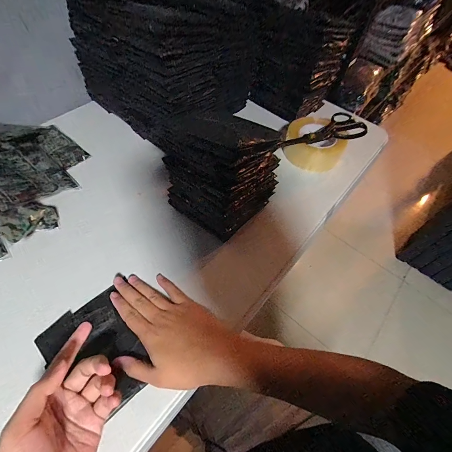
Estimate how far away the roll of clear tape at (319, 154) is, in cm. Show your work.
Endpoints: (282, 148), (346, 148)
Physical size ≈ 13.8 cm
Size in the image = 346 − 282 = 64 px
Focal length ≈ 270 px
Distance = focal length × physical size ÷ size in the image = 270 × 13.8 ÷ 64 = 58.2 cm
